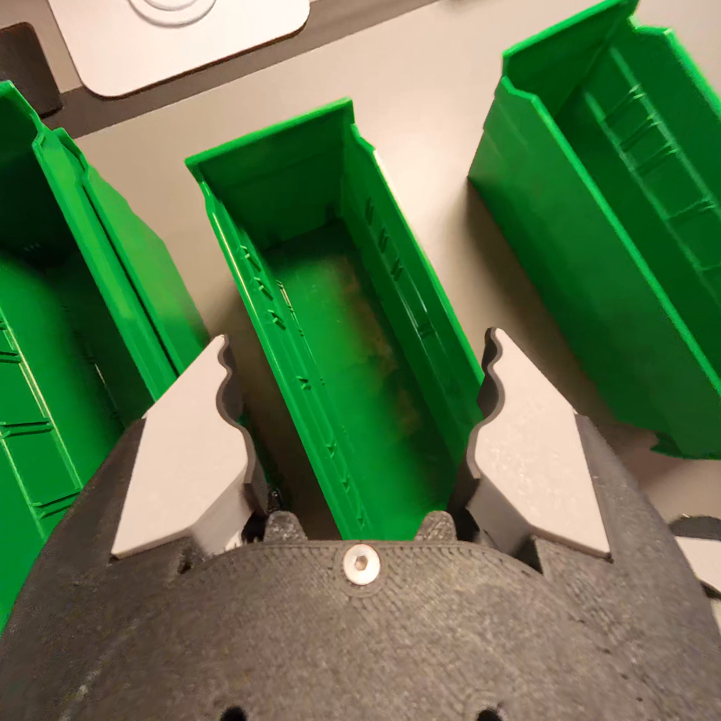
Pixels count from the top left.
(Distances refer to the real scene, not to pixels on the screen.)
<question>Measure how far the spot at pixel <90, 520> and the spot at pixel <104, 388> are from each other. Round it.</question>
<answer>23 cm</answer>
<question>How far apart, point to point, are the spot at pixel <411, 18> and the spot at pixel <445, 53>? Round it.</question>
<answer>5 cm</answer>
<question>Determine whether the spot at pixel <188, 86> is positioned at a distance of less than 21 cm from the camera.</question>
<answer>Nope</answer>
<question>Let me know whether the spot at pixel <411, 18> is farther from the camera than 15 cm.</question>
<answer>Yep</answer>
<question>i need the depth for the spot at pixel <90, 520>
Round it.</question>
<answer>6 cm</answer>
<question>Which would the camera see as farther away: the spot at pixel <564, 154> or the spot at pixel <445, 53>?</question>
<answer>The spot at pixel <445, 53></answer>
